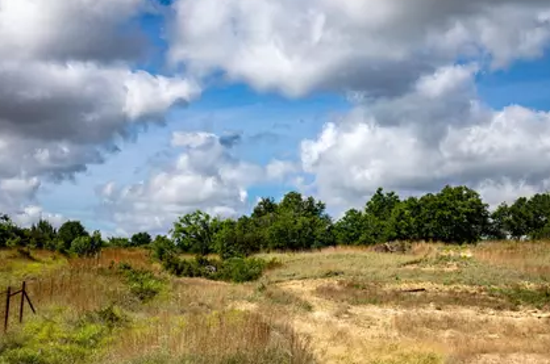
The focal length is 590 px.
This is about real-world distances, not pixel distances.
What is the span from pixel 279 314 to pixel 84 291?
6.07m

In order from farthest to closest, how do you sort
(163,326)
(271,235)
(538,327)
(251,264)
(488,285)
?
(271,235) > (251,264) > (488,285) > (538,327) > (163,326)

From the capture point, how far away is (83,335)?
12.8 meters

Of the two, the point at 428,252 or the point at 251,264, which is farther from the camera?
the point at 428,252

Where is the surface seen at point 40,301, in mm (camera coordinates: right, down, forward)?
(-6883, 3516, 16879)

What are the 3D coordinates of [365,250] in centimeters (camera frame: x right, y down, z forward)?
(820, 625, 5476)

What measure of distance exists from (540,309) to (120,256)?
19513mm

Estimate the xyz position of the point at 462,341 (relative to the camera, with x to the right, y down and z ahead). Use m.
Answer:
(5.32, 4.54, 17.37)

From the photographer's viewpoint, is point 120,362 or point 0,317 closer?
point 120,362

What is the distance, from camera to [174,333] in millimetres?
11582

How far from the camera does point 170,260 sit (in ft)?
114

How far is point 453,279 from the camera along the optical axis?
33.0 m

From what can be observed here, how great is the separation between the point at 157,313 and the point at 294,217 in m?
56.7

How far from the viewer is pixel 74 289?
18278 millimetres

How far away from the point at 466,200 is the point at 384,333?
190 feet

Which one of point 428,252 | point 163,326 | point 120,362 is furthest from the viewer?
point 428,252

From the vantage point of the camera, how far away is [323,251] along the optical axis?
54.4 m

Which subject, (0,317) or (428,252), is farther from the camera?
(428,252)

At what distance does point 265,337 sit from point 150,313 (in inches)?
257

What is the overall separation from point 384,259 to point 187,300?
2642 centimetres

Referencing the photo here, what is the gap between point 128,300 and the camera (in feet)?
63.0

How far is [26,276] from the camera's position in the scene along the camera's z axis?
23387mm

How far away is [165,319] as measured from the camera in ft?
45.7
